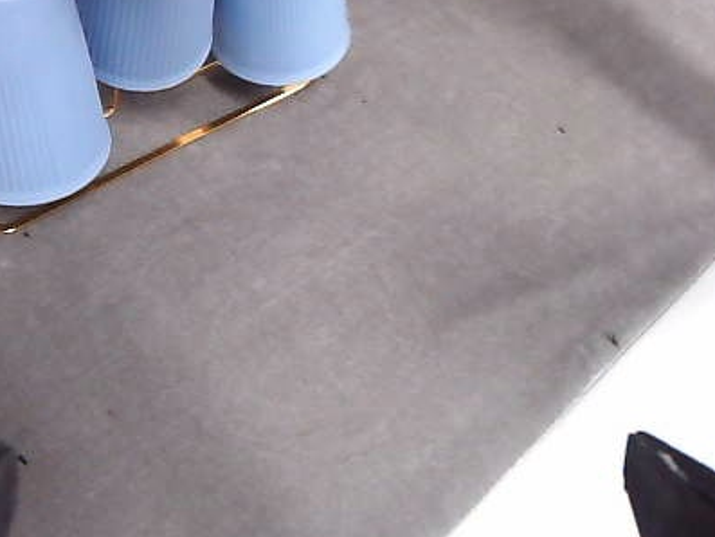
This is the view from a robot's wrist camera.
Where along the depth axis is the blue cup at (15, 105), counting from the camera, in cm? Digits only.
34.7
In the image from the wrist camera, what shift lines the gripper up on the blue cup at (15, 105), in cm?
left by 13.1, up by 1.2
